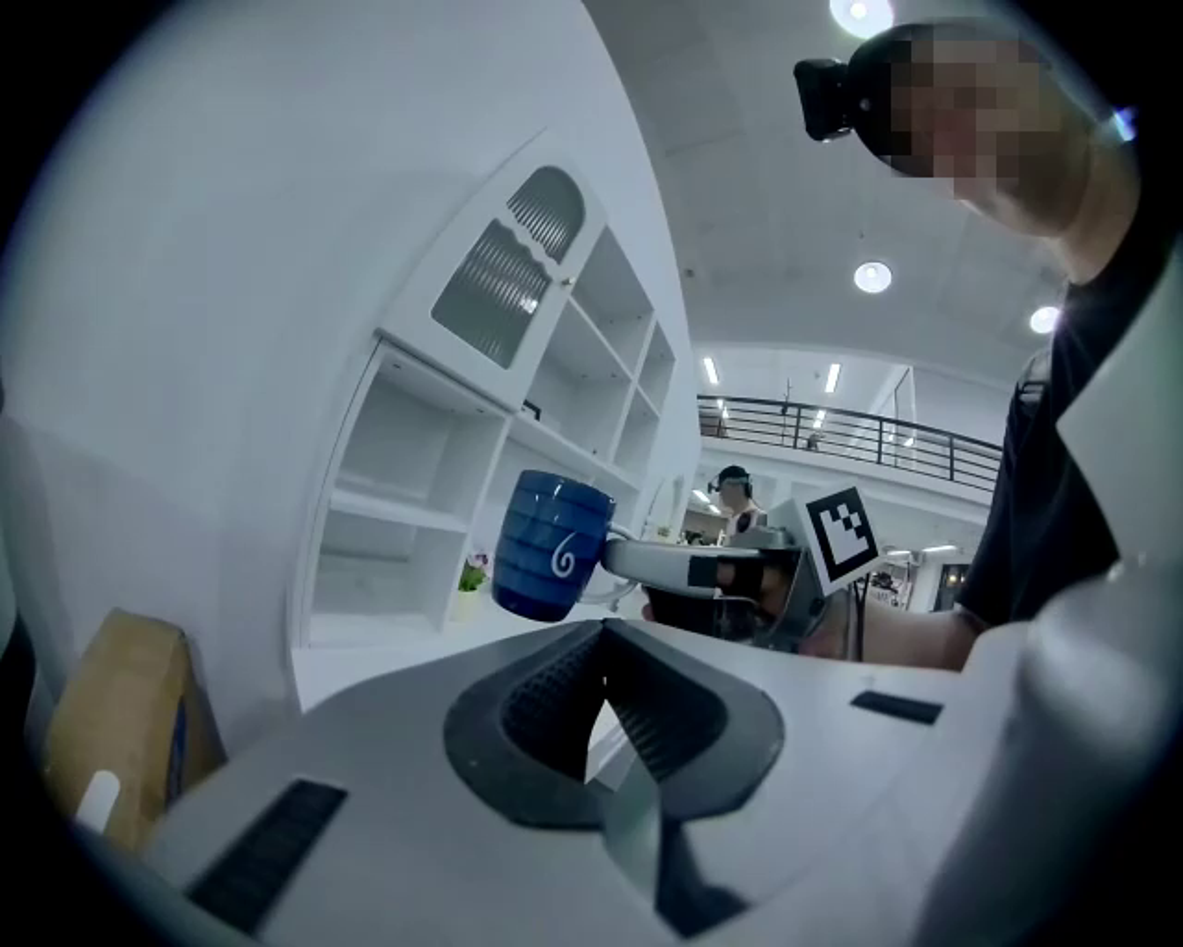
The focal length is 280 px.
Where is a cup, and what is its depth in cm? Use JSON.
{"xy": [549, 546], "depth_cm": 17.3}
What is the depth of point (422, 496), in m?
0.636
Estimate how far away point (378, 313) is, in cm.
31.0
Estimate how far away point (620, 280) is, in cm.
84.3
